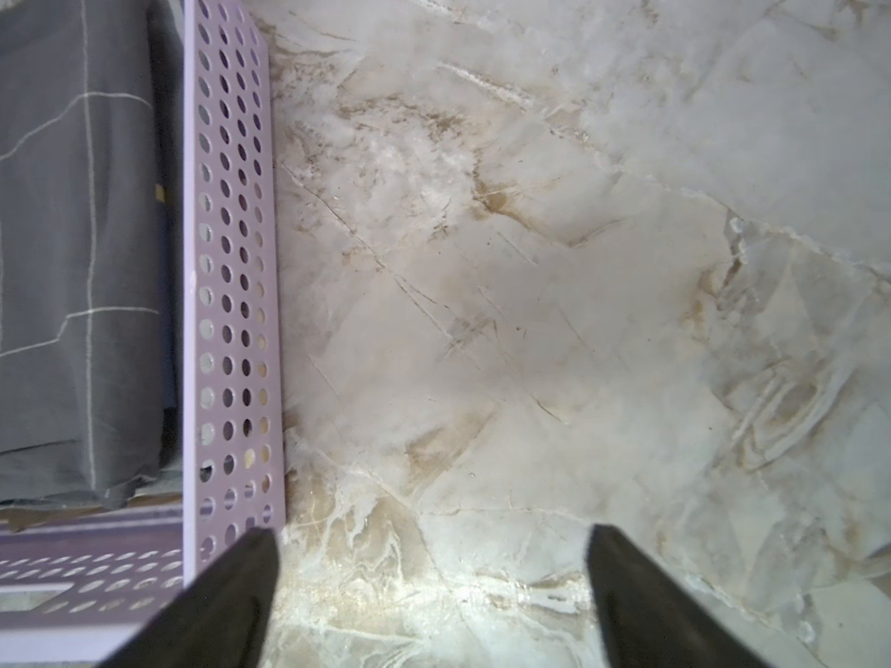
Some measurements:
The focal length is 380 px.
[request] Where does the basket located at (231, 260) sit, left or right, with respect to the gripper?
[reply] That's left.
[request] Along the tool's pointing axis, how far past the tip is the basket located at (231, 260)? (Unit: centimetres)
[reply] Roughly 12.3 cm.
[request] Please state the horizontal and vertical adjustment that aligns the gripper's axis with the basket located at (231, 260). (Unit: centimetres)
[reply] It's 10.5 cm left and 3.3 cm up in the gripper's frame.
